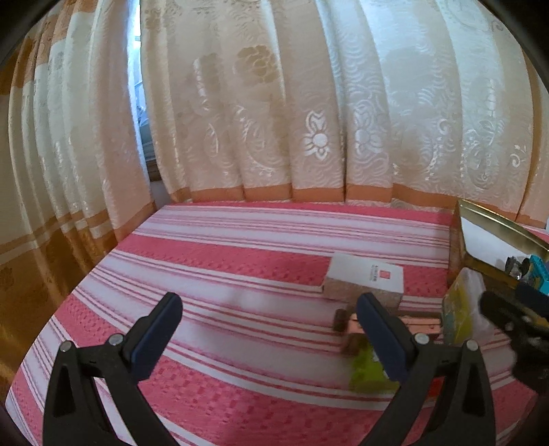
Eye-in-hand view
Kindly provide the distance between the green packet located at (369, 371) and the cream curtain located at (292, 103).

33.7 cm

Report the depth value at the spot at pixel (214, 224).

34.4 cm

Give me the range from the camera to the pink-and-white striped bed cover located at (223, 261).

26.1 cm

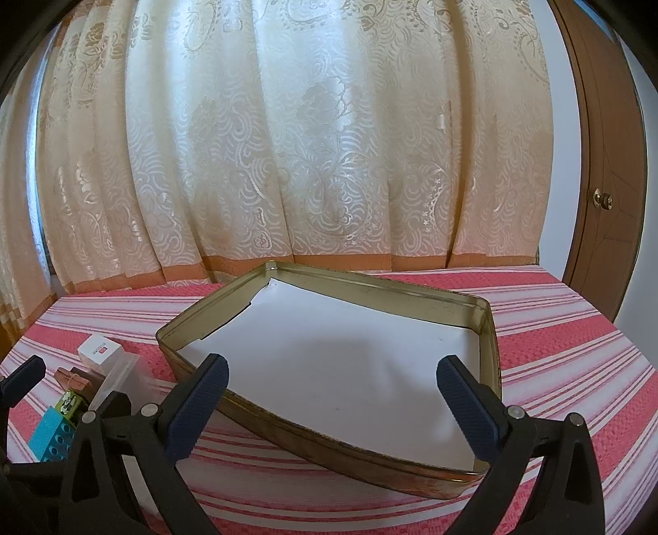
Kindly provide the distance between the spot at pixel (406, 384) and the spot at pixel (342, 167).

28.3 cm

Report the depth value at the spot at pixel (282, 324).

29.0 cm

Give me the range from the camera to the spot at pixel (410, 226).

38.9 cm

